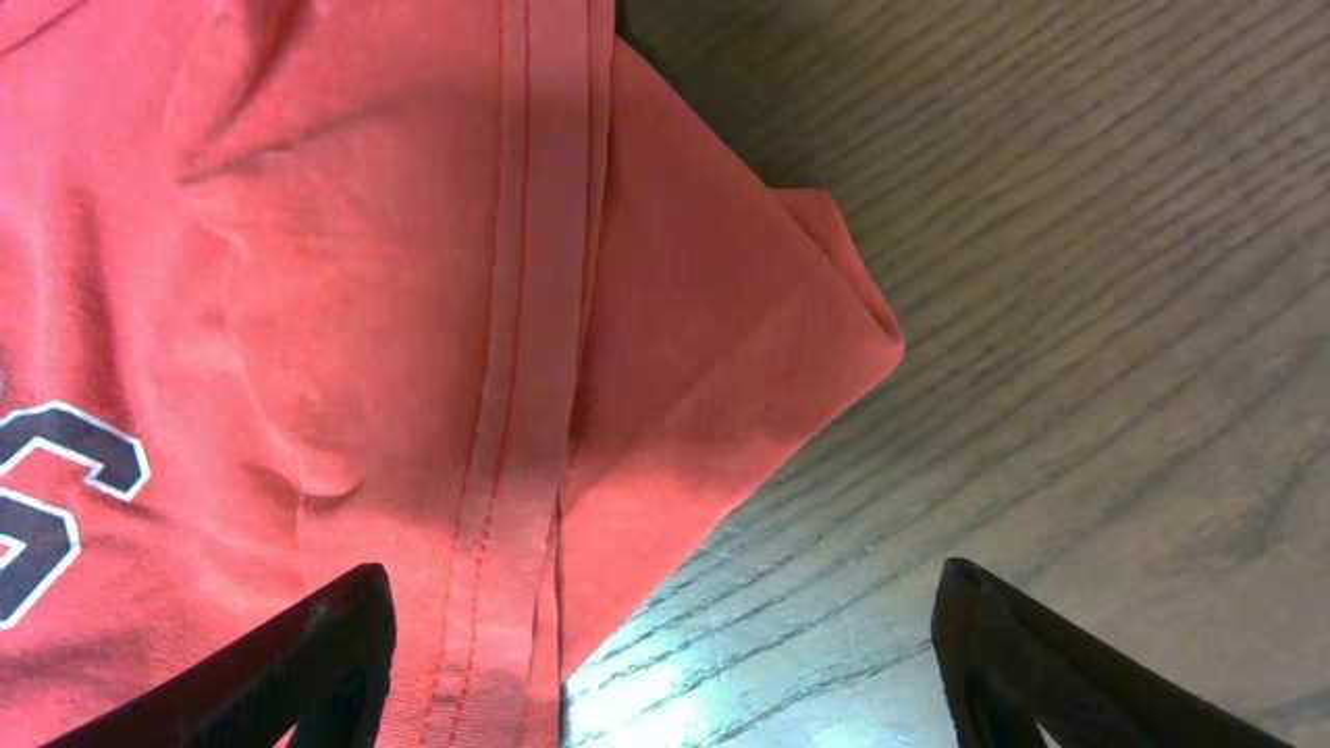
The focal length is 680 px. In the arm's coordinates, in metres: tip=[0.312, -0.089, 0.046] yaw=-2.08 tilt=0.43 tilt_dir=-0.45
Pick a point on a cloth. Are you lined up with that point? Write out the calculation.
Cloth: at (437, 331)
Going straight down, the gripper lands at: (666, 525)
Offset right in the picture ≈ -0.052 m
Offset up in the picture ≈ 0.044 m
Picture right, in the arm's axes = (cos(yaw), sin(yaw)) = (cos(-2.08), sin(-2.08)) = (-0.487, -0.873)
Picture up, in the arm's axes = (-sin(yaw), cos(yaw)) = (0.873, -0.487)
Move = offset right × picture right + offset up × picture up = -0.052 × (-0.487, -0.873) + 0.044 × (0.873, -0.487) = (0.064, 0.024) m
Target = tip + move = (0.312, -0.089) + (0.064, 0.024) = (0.376, -0.065) m
Length of the move = √(0.064² + 0.024²) = 0.068 m
Lined up (within 0.02 m)? 0.068 ≥ 0.02, so no
